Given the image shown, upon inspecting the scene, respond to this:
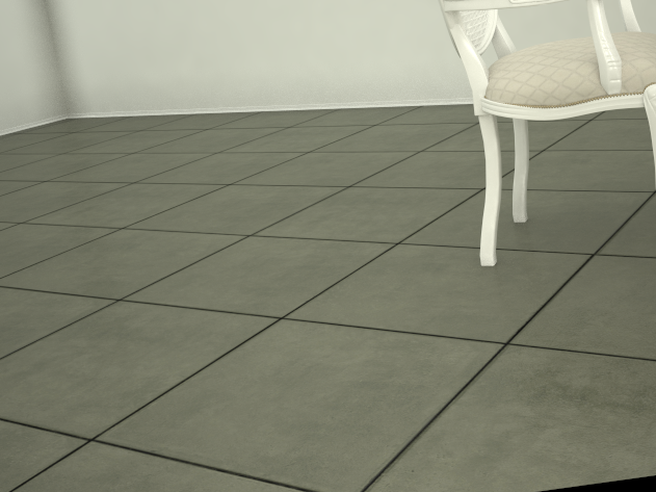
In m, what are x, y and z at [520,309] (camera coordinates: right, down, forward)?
(0.45, 0.15, 2.17)

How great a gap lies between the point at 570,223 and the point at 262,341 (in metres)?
1.06

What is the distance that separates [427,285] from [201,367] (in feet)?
2.08

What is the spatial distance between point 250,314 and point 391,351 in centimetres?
50

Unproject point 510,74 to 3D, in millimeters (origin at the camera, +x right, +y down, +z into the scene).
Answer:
(467, -436, 2294)

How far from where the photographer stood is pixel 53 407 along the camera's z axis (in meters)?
2.07

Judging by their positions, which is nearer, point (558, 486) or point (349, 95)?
point (558, 486)

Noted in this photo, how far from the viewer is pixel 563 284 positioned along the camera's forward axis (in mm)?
2277

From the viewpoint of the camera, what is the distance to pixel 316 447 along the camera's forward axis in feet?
5.62

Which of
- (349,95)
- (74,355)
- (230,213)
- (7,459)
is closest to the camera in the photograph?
(7,459)

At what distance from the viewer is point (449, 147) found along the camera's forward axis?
13.3ft

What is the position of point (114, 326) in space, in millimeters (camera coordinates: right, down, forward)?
(-556, 205, 2493)

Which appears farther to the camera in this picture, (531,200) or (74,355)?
(531,200)

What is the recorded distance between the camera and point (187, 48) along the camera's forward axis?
20.4 feet

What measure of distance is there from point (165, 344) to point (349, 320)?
452 millimetres

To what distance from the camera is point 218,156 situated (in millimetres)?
4649

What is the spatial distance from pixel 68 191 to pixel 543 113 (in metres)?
2.71

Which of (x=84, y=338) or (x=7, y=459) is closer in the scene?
(x=7, y=459)

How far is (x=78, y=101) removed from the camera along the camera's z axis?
7.01m

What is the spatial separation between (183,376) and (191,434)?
29 centimetres

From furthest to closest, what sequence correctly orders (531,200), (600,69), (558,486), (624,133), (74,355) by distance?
(624,133)
(531,200)
(74,355)
(600,69)
(558,486)

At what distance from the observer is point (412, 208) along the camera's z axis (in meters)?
3.17

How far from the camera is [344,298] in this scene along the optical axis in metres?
2.43
